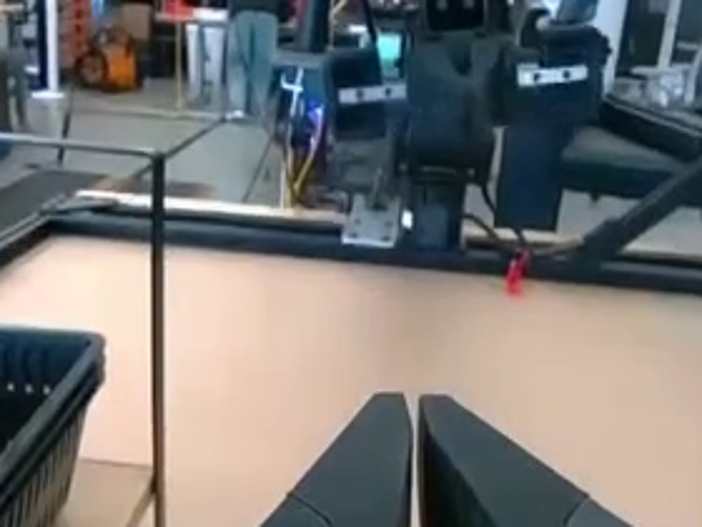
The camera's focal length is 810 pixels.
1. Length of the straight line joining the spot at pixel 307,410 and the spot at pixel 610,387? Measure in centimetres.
21.4cm
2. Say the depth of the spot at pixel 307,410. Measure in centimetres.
48.6cm
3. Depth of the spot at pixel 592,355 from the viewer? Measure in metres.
0.592m
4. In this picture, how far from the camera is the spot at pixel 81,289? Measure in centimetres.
57.9cm
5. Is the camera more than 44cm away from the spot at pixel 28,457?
No
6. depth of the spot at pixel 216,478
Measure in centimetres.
40.9cm
